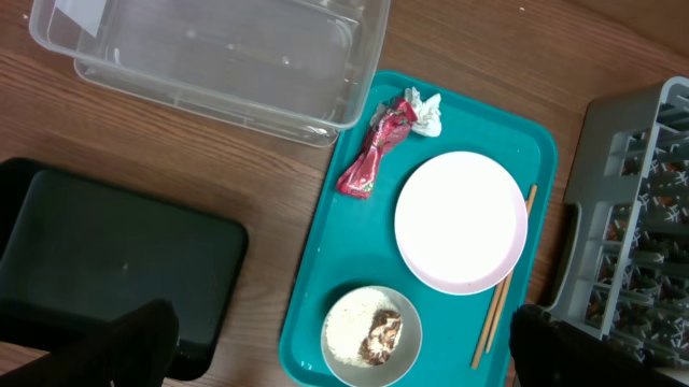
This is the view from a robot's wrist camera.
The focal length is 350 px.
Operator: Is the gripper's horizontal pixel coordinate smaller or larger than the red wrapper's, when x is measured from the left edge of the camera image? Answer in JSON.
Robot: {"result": "smaller"}
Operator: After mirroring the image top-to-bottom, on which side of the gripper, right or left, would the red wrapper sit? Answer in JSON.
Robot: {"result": "right"}
